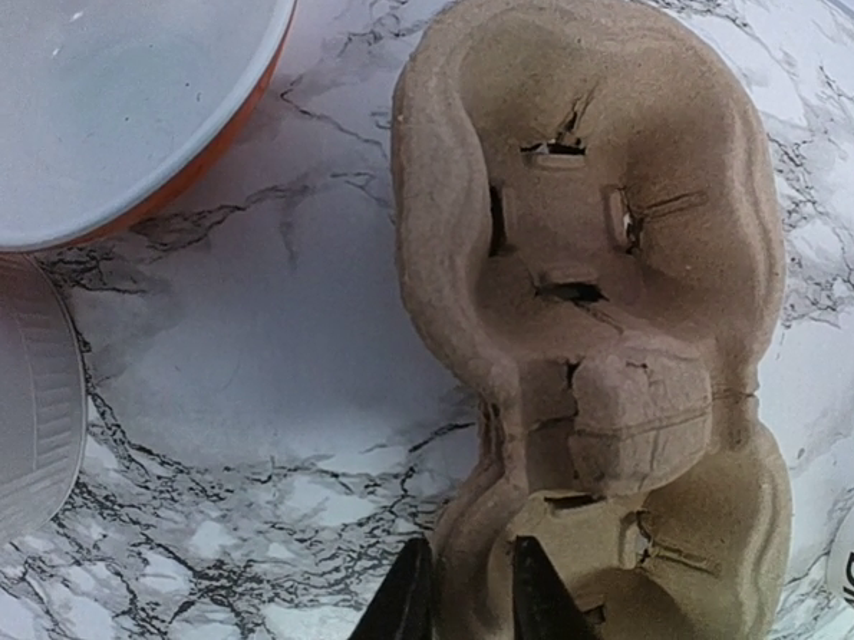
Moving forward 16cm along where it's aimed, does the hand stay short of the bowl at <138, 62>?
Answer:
no
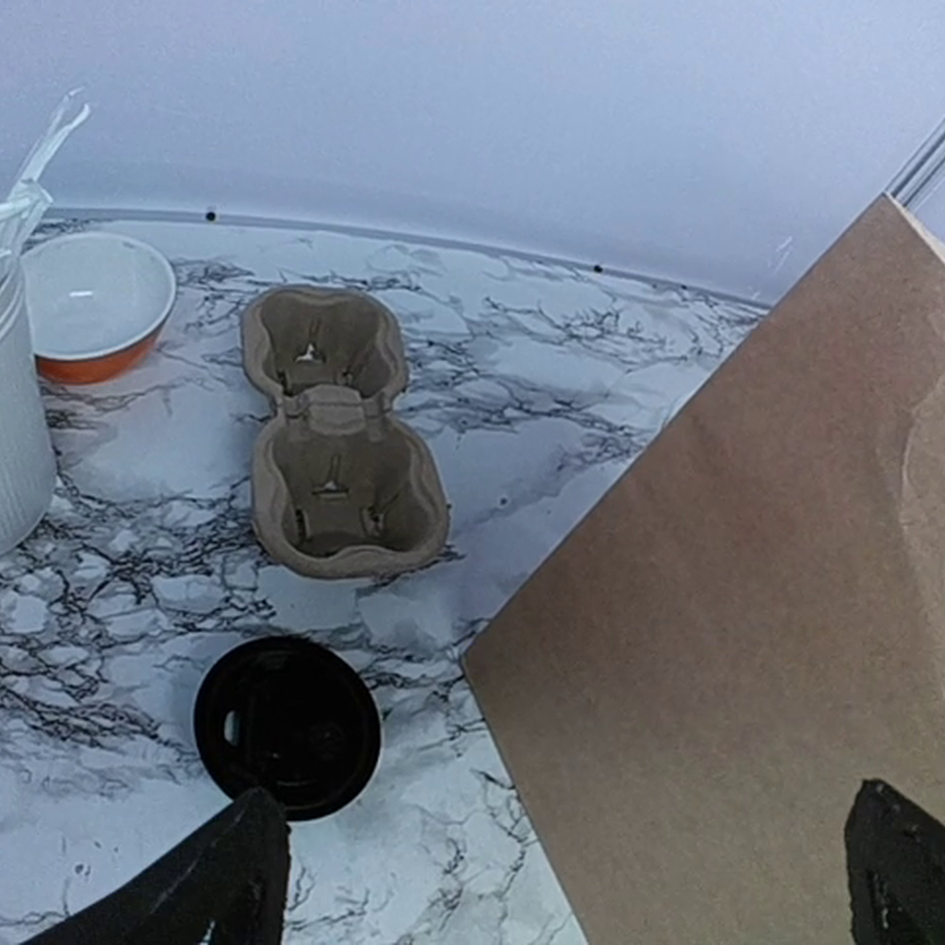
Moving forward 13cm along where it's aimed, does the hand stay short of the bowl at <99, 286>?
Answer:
yes
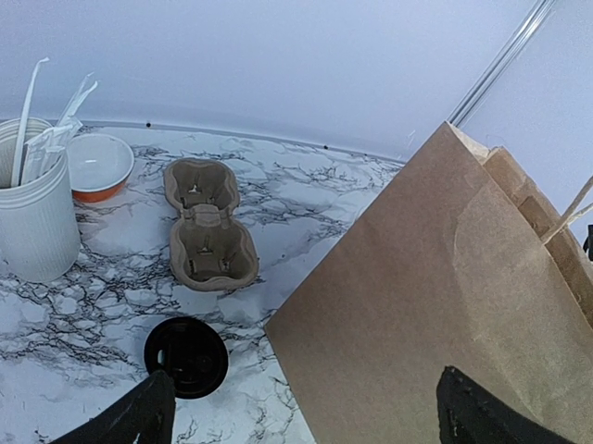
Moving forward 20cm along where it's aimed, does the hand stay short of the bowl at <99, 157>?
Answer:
yes
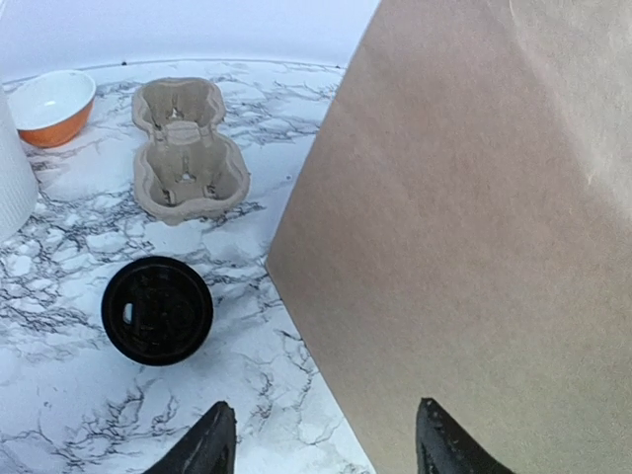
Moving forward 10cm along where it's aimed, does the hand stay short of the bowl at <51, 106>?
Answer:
yes
